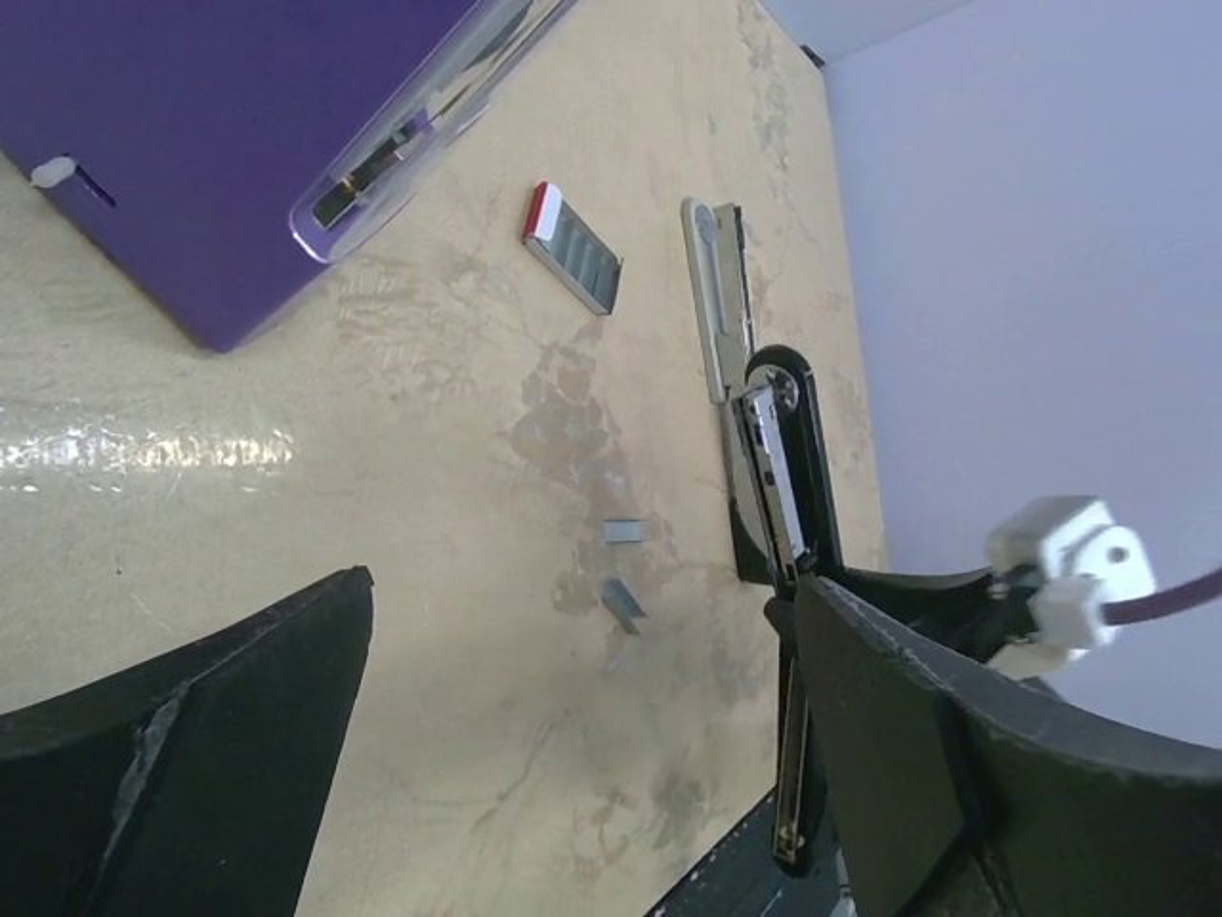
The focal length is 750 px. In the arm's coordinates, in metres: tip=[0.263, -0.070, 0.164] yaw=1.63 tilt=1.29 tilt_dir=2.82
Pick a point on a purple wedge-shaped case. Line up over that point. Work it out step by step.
Purple wedge-shaped case: pixel (243, 138)
Where the gripper would land: (209, 615)
Offset right in the picture ~ -0.047 m, ignoring height (the point only appears right of the landing spot because of the viewpoint)
Offset up in the picture ~ 0.111 m
Picture right, in the arm's axes = (cos(yaw), sin(yaw)) = (cos(1.63), sin(1.63)) = (-0.059, 0.998)
Picture up, in the arm's axes = (-sin(yaw), cos(yaw)) = (-0.998, -0.059)
Move = offset right * picture right + offset up * picture up = -0.047 * (-0.059, 0.998) + 0.111 * (-0.998, -0.059) = (-0.108, -0.053) m
New position = tip + move = (0.263, -0.070) + (-0.108, -0.053) = (0.155, -0.123) m
Distance to move = sqrt((-0.108)**2 + (-0.053)**2) = 0.120 m
Lined up before the move (within 0.02 m)? 0.120 >= 0.02, so no
